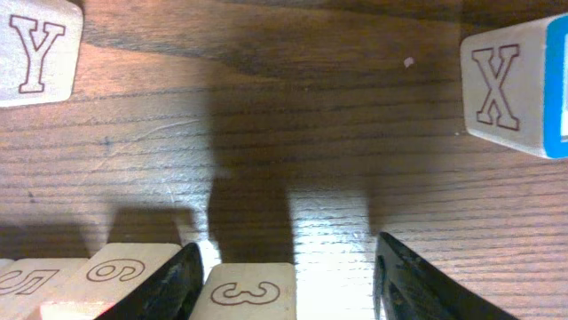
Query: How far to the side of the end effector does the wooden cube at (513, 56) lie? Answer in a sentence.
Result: To be in line with the wooden cube at (513, 56), the fingertips should slide 54 millimetres to the right.
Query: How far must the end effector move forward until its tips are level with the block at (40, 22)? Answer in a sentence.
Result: In the gripper's forward direction, the gap from the tips to the block at (40, 22) measures 10 millimetres.
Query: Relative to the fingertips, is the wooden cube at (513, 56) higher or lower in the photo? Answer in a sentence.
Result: The wooden cube at (513, 56) is higher in the photo.
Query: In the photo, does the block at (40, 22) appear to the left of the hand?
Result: yes
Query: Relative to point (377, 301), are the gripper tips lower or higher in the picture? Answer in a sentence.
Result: The gripper tips are higher in the picture.
